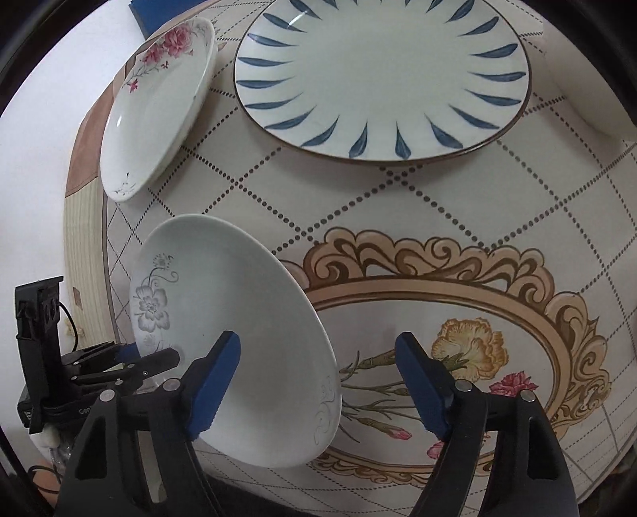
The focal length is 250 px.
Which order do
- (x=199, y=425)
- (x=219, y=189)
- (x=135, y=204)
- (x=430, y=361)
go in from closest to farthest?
(x=199, y=425) < (x=430, y=361) < (x=219, y=189) < (x=135, y=204)

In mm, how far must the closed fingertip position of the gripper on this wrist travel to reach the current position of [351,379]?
44

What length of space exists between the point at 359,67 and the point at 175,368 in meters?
0.281

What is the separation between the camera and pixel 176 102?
17.1 cm

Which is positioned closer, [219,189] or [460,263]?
[460,263]

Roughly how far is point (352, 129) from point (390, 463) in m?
0.239

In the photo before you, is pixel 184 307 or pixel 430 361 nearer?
pixel 430 361

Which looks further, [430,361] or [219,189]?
[219,189]

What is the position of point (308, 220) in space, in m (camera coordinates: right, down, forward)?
(-0.004, -0.029, 0.142)

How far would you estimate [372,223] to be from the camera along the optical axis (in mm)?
129

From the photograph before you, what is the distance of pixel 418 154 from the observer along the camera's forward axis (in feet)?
0.300

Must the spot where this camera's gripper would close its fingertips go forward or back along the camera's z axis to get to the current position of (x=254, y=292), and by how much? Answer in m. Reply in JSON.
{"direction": "forward", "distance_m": 0.026}

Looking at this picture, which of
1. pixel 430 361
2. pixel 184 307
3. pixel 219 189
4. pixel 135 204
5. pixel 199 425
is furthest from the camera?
pixel 135 204

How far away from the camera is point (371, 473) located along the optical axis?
0.507ft

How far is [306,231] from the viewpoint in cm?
14.3

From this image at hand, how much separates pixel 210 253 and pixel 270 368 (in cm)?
9.0

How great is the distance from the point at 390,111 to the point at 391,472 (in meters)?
0.263

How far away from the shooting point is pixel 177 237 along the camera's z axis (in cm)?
15.0

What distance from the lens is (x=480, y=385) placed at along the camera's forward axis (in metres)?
0.116

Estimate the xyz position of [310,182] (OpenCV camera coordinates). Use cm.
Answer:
(-0.3, -5.1, 13.7)

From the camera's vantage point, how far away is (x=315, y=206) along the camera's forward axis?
13.9 centimetres

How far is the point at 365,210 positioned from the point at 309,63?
0.113 metres

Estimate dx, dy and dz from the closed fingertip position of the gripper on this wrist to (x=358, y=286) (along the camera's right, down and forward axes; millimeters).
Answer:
(22, -27, 8)

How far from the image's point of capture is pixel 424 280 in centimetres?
12.3

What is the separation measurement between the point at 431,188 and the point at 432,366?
8.8cm

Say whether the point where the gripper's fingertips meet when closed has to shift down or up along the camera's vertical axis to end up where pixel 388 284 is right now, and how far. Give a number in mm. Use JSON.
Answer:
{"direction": "up", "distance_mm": 29}

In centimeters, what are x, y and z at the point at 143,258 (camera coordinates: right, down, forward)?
(-14.2, -1.0, 16.6)
